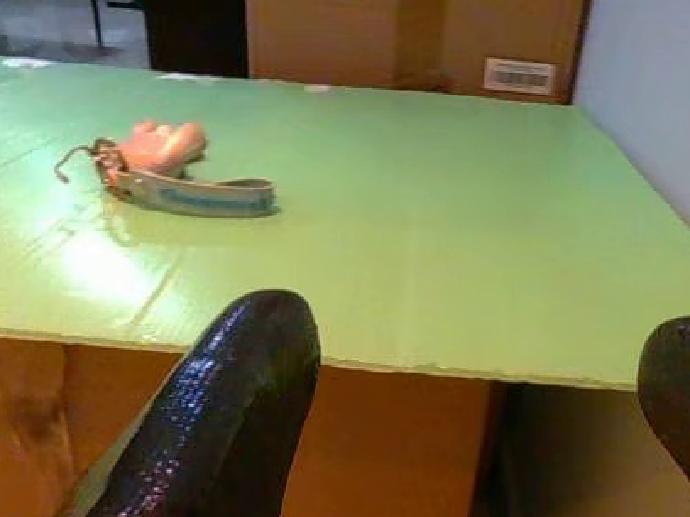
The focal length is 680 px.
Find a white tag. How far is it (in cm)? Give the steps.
Pixel: (504, 75)
Edges: (484, 73), (553, 80)
Apparent size = √((553 − 484)² + (80 − 73)²) = 69 px
Real size ≈ 7.4 cm
Distance from the camera = focal length × real size ÷ apparent size = 680 × 7.4 ÷ 69 = 72.9 cm
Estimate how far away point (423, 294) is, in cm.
29.4
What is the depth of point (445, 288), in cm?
30.1
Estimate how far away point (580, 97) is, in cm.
70.6
